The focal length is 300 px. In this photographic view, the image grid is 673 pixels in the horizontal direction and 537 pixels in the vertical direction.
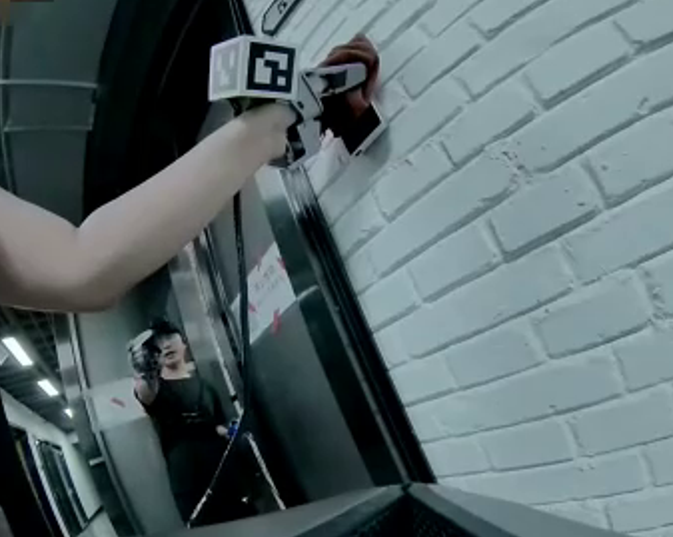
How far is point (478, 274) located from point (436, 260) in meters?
0.060

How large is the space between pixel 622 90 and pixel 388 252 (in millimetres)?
345

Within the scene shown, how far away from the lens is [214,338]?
1234 mm

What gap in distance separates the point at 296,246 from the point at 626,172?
1.515 feet

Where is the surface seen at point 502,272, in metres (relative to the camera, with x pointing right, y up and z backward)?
(0.185, 0.002, -0.309)

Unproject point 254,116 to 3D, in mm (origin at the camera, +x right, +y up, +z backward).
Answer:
(-95, 170, -342)

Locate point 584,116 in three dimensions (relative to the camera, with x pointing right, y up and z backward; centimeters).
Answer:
(23.9, 17.4, -24.1)

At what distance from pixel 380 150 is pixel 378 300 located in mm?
221

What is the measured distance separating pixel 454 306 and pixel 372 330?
0.484ft

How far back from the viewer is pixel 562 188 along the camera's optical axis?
0.854 feet

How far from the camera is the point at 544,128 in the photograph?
27.4 centimetres

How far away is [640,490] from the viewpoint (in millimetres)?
161

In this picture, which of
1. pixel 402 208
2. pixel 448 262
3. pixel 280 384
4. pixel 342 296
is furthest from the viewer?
pixel 280 384

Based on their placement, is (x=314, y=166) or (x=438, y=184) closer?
(x=438, y=184)

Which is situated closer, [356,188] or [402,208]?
[402,208]

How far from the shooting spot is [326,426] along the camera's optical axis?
2.825ft

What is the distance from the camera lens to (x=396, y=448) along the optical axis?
385 millimetres

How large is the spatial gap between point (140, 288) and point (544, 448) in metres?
2.418

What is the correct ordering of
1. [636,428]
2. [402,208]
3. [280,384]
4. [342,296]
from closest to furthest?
[636,428], [402,208], [342,296], [280,384]

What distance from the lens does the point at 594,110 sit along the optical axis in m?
0.233

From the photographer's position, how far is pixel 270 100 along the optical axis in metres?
0.348

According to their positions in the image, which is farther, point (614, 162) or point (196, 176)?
point (196, 176)

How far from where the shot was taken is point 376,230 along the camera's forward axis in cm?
45.0
